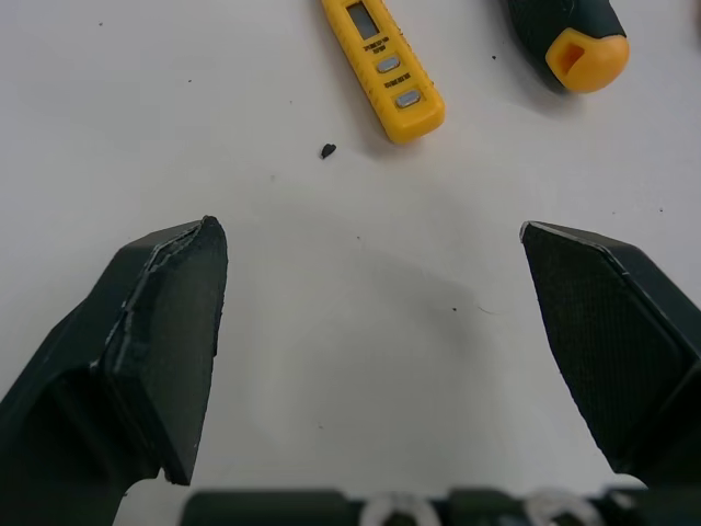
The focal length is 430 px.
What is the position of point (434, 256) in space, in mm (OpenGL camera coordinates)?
(22, 2, -116)

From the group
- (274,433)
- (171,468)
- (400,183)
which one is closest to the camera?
(171,468)

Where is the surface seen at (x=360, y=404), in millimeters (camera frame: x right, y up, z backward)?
(2, -33, -99)

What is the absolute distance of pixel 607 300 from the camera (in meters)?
0.069

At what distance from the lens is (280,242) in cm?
11.6

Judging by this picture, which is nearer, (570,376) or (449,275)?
(570,376)

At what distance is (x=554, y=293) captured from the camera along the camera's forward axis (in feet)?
0.284

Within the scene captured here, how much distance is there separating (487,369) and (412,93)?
83mm

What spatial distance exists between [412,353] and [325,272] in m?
0.030

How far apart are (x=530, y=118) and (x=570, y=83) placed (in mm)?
18

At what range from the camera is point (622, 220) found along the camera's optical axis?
0.124 metres

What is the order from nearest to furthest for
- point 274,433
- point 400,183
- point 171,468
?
point 171,468, point 274,433, point 400,183

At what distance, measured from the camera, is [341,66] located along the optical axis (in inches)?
5.79

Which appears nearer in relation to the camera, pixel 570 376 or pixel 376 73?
pixel 570 376

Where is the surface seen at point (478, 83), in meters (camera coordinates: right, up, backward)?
(0.043, 0.061, -0.146)

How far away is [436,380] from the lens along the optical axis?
10.1cm

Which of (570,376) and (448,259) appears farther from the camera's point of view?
(448,259)

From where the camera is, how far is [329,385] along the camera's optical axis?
10.0 centimetres

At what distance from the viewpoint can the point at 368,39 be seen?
0.140 m

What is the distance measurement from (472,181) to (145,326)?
0.327ft

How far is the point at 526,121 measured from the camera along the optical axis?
0.140 m
